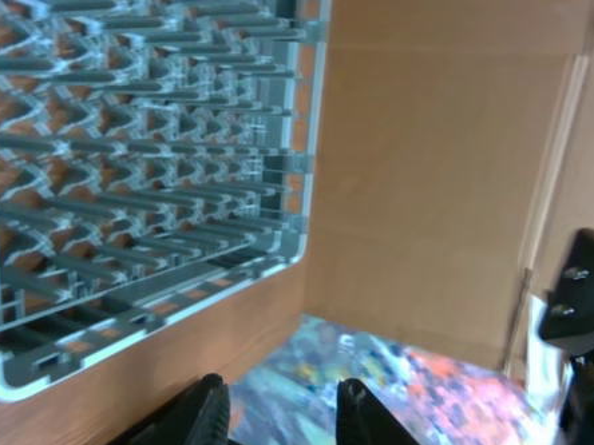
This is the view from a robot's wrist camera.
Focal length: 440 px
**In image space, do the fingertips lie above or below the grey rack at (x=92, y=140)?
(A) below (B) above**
A

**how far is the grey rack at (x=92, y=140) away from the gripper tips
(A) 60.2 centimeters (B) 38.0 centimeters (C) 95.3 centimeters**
B

